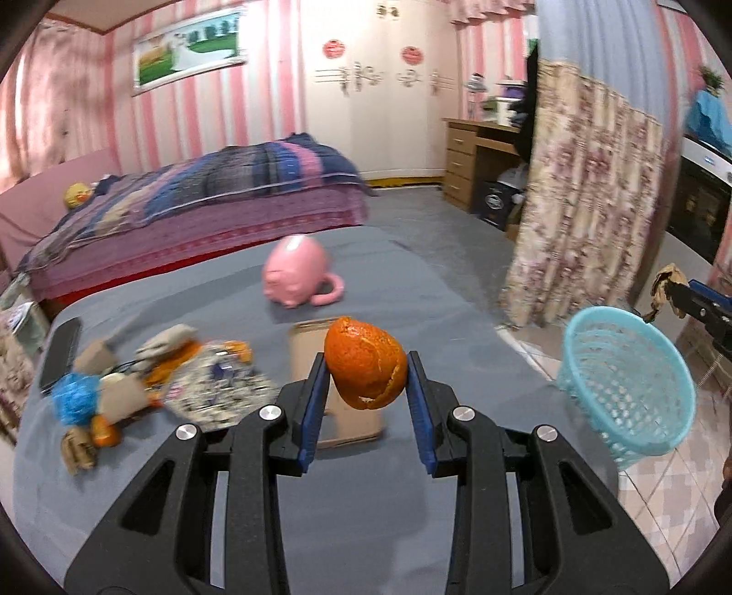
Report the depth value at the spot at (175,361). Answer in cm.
Approximately 25.6 centimeters.

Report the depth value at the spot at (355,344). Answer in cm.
Approximately 10.0 centimeters.

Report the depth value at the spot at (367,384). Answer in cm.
Approximately 9.7 centimeters.

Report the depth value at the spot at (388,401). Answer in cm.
Approximately 10.4 centimeters.

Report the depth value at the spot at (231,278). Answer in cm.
Approximately 38.7 centimeters.

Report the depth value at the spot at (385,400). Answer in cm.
Approximately 10.3 centimeters.

